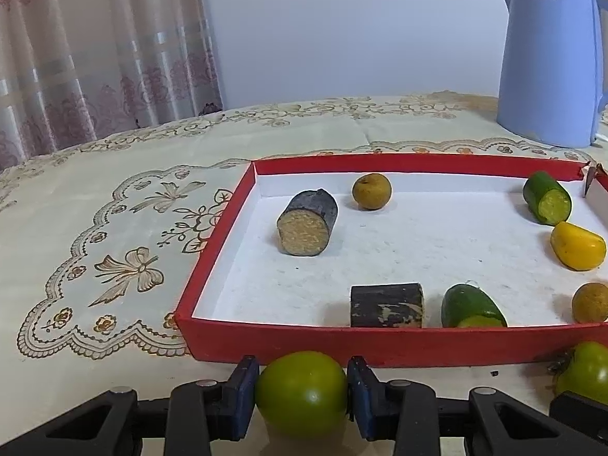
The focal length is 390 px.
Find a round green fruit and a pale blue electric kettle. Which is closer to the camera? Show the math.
Round green fruit: pixel (301, 391), depth ≈ 12.1 cm
Pale blue electric kettle: pixel (553, 98), depth ≈ 38.0 cm
Comparison: 12.1 < 38.0
Answer: round green fruit
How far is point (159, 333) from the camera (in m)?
0.216
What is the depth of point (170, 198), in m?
0.359
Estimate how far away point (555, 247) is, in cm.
23.2
